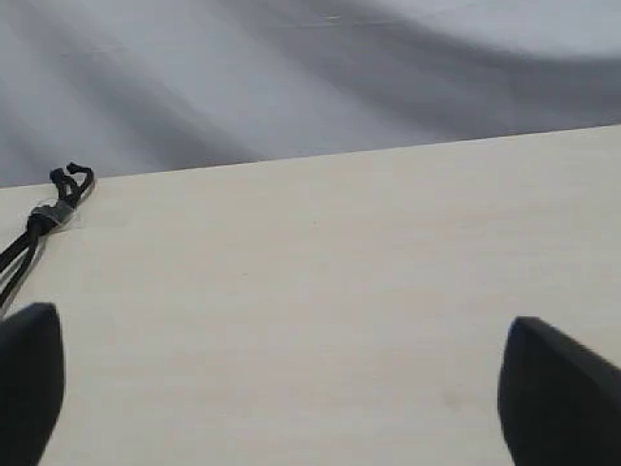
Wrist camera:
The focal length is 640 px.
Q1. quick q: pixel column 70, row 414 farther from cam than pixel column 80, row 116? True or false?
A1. False

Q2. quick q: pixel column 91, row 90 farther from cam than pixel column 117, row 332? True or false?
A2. True

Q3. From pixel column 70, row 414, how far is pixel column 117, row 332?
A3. 15.4 in

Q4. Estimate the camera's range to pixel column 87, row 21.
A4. 38.6 in

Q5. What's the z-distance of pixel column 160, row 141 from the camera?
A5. 42.6 in

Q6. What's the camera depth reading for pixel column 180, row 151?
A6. 42.8 in

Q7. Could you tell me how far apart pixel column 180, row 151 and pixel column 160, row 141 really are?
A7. 1.5 in

